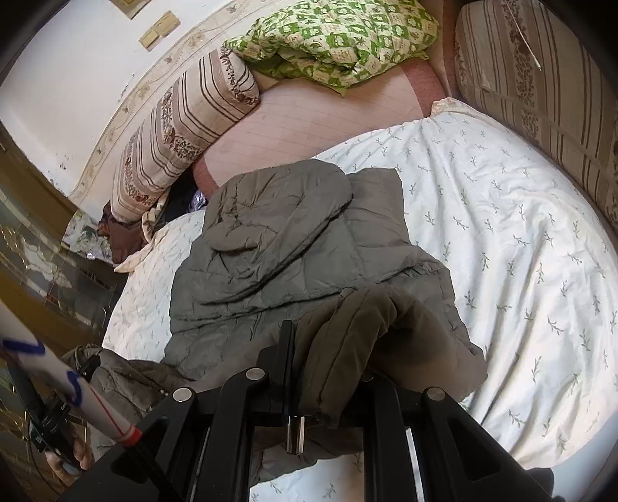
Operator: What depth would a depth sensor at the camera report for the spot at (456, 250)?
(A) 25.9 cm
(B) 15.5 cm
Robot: A
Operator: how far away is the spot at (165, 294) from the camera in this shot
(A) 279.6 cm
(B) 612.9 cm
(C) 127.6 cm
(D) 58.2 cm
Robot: D
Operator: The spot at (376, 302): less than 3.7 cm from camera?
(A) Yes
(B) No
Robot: B
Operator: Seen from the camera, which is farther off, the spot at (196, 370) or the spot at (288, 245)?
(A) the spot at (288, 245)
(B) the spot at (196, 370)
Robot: B
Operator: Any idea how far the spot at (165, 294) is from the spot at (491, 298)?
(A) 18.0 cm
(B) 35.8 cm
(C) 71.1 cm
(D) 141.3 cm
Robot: C
